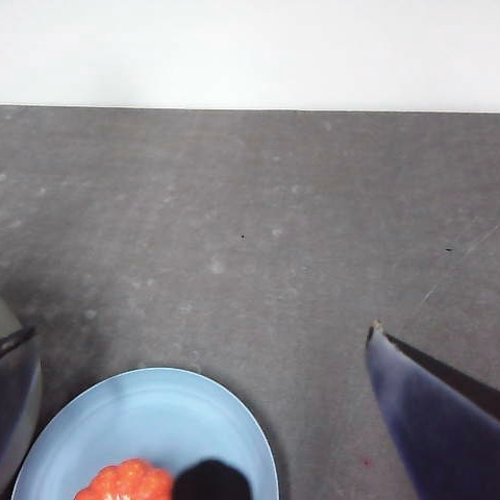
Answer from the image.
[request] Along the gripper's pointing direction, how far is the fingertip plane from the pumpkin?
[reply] about 12.6cm
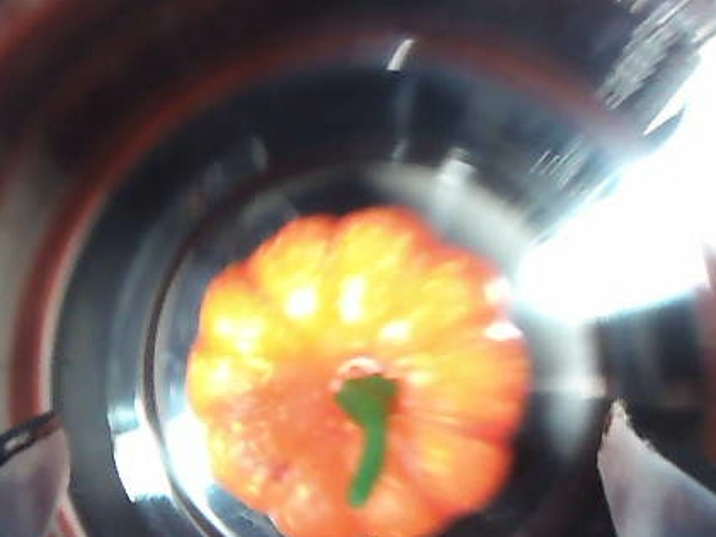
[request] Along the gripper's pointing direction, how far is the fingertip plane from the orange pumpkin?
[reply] about 3.0cm
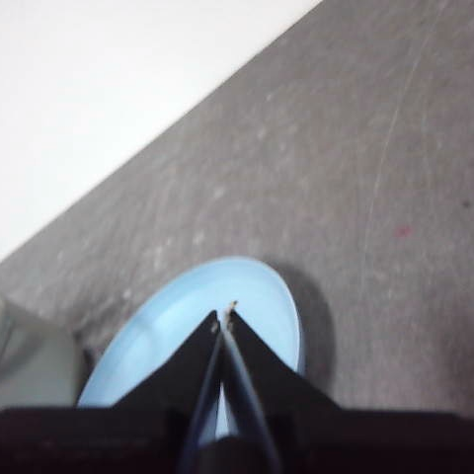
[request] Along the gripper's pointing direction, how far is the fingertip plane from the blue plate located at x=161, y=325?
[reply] about 20.0cm
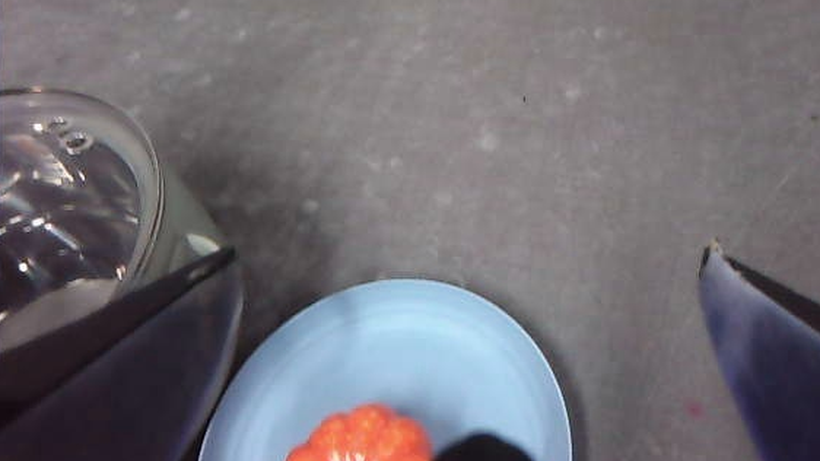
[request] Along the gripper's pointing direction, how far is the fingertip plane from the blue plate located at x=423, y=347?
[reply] about 21.5cm
